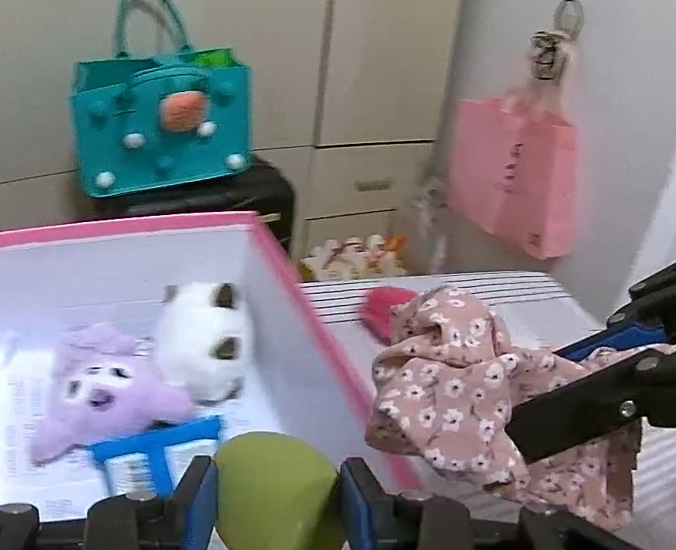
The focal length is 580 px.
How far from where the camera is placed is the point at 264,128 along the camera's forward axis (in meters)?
1.193

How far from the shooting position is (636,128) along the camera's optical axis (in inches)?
35.37

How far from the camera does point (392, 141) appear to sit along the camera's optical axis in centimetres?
137.6

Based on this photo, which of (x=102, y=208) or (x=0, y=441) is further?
(x=102, y=208)

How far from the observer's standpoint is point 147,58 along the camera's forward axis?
3.040 ft

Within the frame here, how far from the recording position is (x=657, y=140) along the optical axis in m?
0.861

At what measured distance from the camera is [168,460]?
1.022ft

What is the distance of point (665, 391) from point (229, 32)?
1.075 metres

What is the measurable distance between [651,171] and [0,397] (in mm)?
979

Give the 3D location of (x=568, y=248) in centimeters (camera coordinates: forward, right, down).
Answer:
(107.5, 45.3, -5.9)

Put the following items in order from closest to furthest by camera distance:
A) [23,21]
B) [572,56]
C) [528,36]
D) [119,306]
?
[119,306]
[23,21]
[572,56]
[528,36]

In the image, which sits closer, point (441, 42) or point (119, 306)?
point (119, 306)

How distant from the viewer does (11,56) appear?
2.785 ft

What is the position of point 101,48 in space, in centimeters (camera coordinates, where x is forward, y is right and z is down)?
(93.0, -41.3, -42.2)

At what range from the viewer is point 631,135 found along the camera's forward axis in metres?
0.910

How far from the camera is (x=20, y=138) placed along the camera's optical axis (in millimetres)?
935

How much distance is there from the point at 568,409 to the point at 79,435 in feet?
0.932

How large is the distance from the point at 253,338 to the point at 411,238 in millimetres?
1070

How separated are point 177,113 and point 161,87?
0.167 ft

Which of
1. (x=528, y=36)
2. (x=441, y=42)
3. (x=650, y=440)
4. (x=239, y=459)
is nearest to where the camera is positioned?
(x=239, y=459)

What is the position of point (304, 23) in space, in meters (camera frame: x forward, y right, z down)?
(1.104, -0.057, -0.515)

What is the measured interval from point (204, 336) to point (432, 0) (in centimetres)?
112.4

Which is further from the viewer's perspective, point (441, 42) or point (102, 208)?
point (441, 42)
